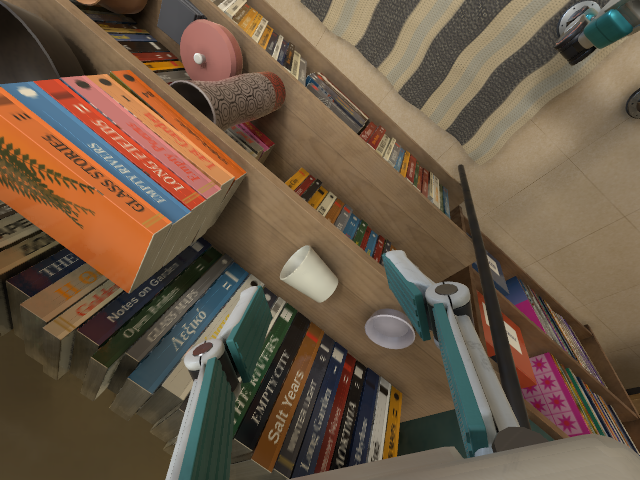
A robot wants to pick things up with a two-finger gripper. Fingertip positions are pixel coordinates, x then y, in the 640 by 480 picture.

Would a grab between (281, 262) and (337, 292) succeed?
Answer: Yes

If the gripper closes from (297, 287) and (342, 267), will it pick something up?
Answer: Yes

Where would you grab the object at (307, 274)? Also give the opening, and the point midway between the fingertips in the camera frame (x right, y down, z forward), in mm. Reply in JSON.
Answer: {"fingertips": [[281, 261], [339, 292]], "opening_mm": 90, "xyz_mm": [-13, 50, 397]}

